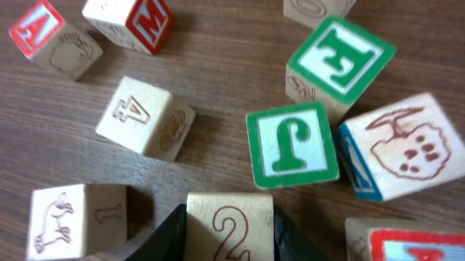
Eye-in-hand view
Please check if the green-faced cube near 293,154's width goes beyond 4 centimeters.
no
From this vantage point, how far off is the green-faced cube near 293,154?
8.6 centimeters
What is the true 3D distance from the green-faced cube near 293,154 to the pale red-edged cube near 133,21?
10.7 centimeters
